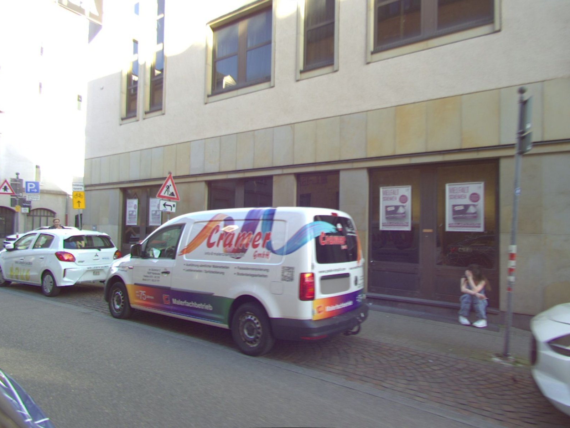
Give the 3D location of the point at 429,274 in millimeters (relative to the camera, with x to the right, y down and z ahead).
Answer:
(2732, 1099, 6635)

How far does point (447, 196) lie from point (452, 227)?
57 centimetres

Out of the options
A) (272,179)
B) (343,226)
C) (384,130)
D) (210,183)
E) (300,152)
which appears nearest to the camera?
(343,226)

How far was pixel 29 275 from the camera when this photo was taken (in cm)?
832

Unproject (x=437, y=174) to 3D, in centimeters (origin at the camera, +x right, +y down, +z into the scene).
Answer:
(289, -73, 665)

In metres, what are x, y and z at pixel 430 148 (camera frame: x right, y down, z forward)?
(2.72, -1.18, 6.57)

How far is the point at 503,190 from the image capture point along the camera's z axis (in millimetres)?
5898

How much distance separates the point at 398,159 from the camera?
688cm

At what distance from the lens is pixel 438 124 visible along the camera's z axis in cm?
654

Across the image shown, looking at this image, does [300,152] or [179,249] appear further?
[300,152]

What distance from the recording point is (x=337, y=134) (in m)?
7.73

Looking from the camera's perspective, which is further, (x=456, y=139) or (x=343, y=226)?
(x=456, y=139)

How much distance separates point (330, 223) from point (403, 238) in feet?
10.7

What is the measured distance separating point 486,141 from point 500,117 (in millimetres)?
450

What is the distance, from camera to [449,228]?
645cm

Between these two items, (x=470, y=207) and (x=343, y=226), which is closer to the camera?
(x=343, y=226)

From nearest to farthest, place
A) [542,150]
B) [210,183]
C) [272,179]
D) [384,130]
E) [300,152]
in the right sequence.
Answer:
[542,150]
[384,130]
[300,152]
[272,179]
[210,183]

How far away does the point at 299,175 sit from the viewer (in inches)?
329

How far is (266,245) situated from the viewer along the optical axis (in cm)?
429

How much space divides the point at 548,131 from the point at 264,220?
5.00m

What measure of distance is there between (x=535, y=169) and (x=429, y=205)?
5.80 feet

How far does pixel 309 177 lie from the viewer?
26.9 ft

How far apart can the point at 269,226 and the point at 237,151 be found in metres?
5.39
